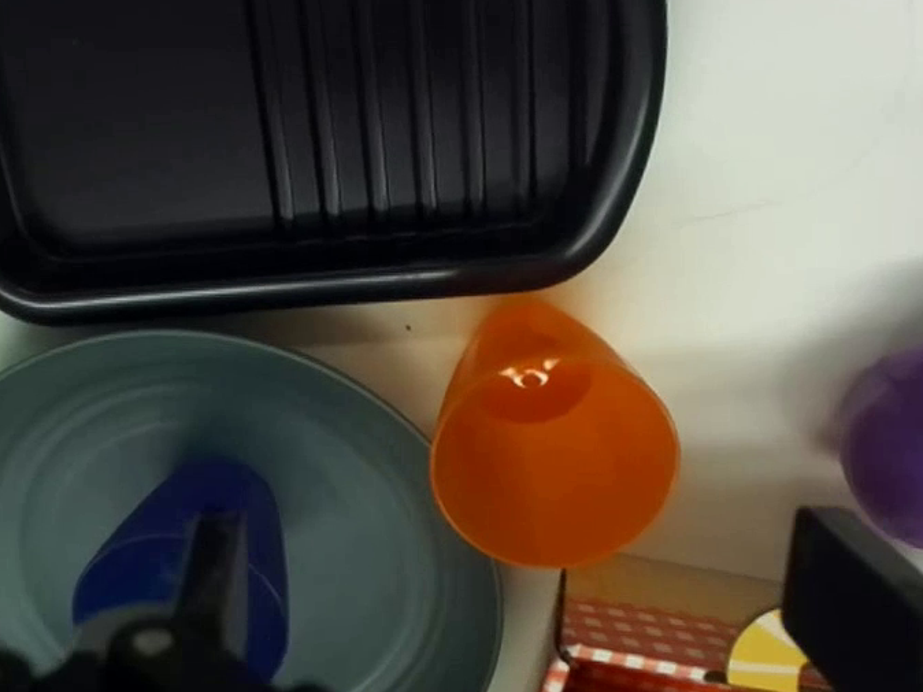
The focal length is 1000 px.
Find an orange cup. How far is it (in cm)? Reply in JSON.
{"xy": [553, 455], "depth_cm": 38.0}
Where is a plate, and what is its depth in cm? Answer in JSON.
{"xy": [67, 439], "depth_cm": 41.8}
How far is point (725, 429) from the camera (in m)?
0.397
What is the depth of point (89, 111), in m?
0.364
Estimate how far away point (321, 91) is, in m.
0.353
